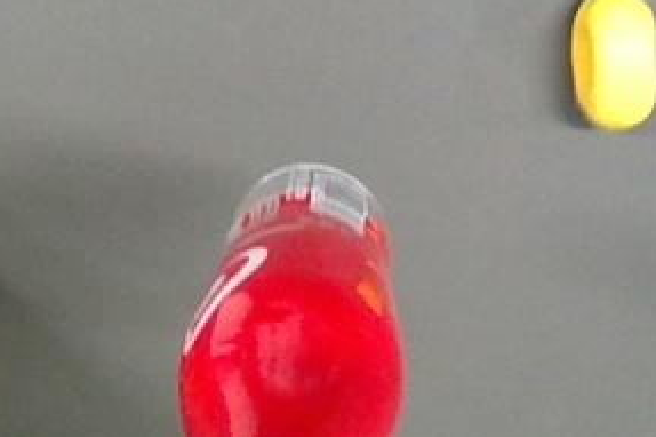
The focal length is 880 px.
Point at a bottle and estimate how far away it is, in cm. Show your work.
Pixel: (291, 374)
Edges: (185, 428), (391, 430)
Size in pixels = √((391 − 185)² + (430 − 428)²) = 206 px
Physical size ≈ 4.2 cm
Depth = focal length × physical size / size in pixels = 880 × 4.2 / 206 = 17.9 cm
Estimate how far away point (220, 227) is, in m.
0.59
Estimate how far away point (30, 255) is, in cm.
60.4
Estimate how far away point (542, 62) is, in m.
0.55
